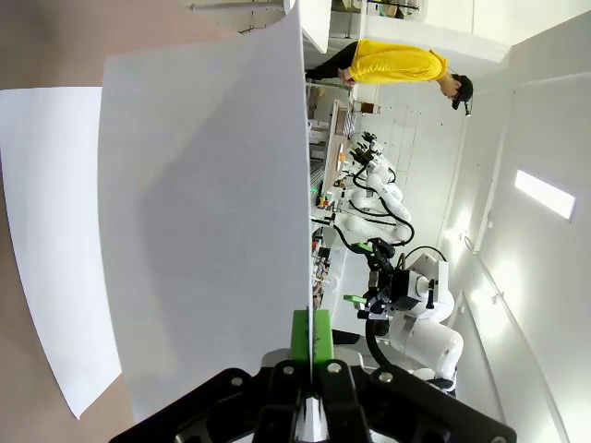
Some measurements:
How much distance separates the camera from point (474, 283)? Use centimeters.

314

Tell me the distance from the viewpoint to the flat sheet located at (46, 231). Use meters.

0.20

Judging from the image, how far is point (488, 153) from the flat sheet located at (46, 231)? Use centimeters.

379

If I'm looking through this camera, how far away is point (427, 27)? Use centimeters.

275

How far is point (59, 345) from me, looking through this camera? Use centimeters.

22

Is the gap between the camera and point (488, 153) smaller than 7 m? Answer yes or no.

yes

